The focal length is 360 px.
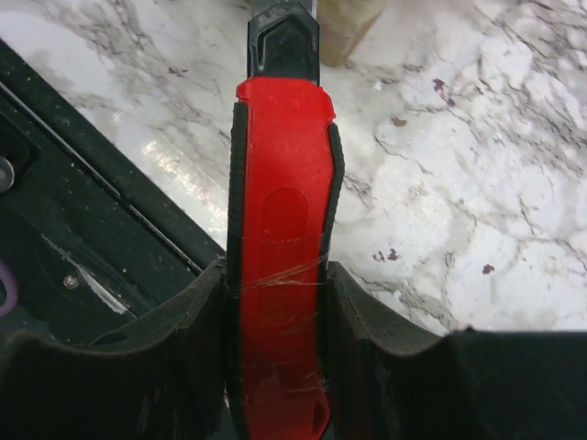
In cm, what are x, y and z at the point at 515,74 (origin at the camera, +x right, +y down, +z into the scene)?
(16.7, -11.2, 27.0)

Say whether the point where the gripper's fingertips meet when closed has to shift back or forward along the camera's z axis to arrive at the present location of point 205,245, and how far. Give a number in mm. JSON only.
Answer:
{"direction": "forward", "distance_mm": 145}

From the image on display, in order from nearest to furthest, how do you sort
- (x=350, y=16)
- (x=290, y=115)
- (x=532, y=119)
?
(x=290, y=115) < (x=350, y=16) < (x=532, y=119)

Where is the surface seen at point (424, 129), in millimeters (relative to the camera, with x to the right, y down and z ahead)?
(99, -72, 276)

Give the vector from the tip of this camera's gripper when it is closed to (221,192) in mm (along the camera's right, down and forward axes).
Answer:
(-53, -44, 136)

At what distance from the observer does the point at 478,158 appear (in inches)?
10.98

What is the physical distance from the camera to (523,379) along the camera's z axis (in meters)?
0.031

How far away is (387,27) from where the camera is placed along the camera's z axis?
0.266 meters

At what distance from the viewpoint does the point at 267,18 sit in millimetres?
106

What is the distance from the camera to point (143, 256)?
29.5 centimetres

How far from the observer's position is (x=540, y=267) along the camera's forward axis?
0.953ft

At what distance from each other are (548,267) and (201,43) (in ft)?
1.075

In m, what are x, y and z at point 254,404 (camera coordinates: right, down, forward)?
(-0.014, 0.059, 0.117)

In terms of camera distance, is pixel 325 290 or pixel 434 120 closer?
pixel 325 290

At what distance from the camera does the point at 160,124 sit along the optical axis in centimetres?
27.8

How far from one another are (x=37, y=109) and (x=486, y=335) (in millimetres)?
346

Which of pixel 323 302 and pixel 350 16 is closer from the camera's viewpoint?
pixel 323 302

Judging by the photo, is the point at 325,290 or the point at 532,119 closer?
the point at 325,290

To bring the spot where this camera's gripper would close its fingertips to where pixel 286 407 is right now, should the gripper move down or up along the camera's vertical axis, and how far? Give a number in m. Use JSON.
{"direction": "down", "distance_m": 0.042}

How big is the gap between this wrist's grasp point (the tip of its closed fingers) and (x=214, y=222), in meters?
0.153

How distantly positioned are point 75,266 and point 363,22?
0.295 meters

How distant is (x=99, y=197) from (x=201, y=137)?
0.097 m

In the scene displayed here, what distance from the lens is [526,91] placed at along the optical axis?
0.889 feet

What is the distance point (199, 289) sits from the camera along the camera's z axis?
0.108 meters

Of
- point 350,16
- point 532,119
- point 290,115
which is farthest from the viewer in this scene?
point 532,119

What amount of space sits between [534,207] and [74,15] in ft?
1.263

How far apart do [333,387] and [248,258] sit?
0.046m
